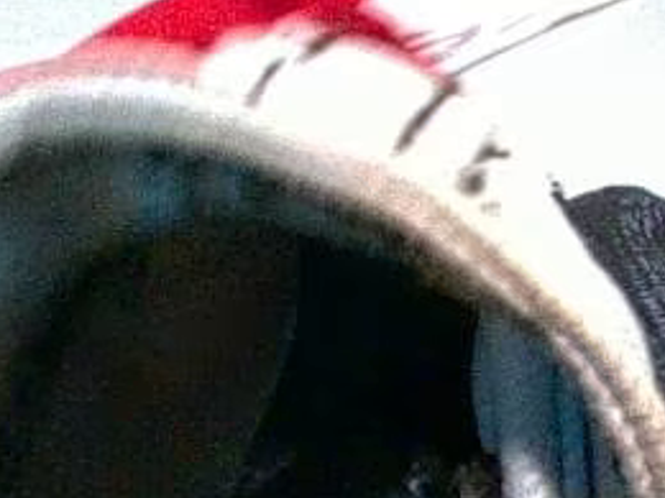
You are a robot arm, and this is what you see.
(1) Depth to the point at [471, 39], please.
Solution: 64.0 cm
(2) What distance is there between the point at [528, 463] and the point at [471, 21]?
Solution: 61.8 cm
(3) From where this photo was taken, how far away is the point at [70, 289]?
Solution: 7.4 cm
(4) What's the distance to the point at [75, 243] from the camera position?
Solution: 7.0 cm
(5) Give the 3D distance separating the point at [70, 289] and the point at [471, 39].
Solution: 59.1 cm
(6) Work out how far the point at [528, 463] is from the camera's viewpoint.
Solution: 6.0 cm
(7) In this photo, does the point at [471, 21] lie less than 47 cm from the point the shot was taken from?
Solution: nope
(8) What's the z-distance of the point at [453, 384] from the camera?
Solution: 6.7 cm
